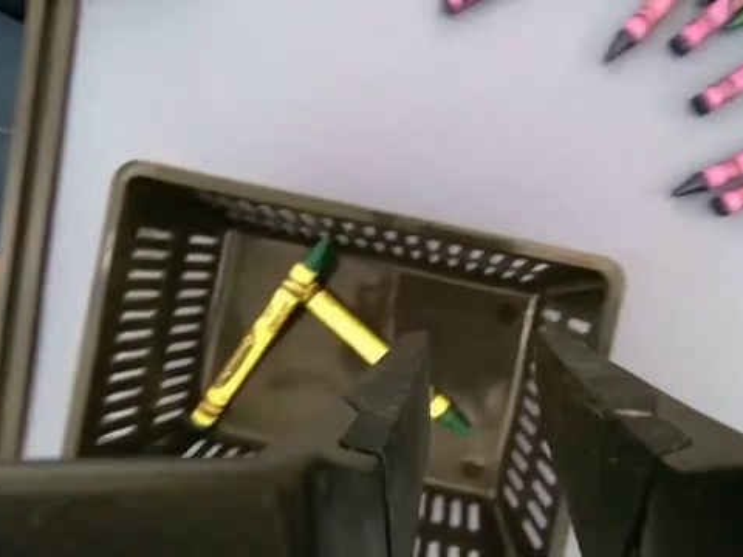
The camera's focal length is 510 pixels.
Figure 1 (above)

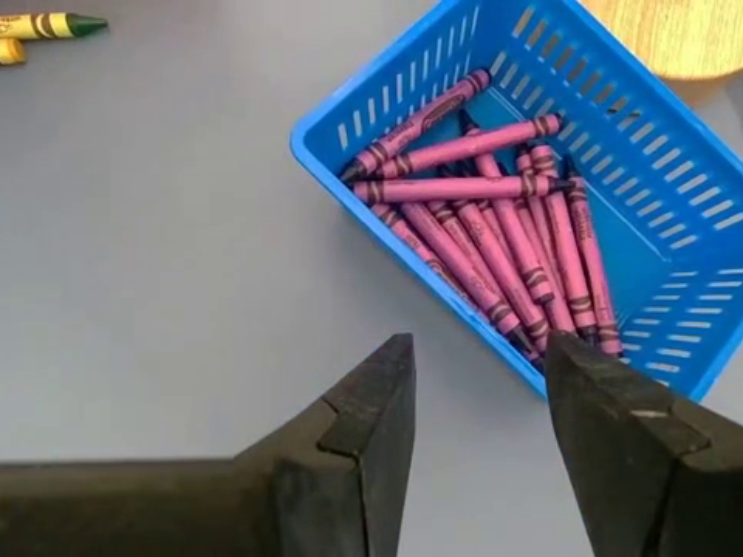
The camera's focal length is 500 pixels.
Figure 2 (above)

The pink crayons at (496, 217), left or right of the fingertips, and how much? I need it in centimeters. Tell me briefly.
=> Should be 1.6 cm right.
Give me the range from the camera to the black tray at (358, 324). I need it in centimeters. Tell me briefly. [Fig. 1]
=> 19.7 cm.
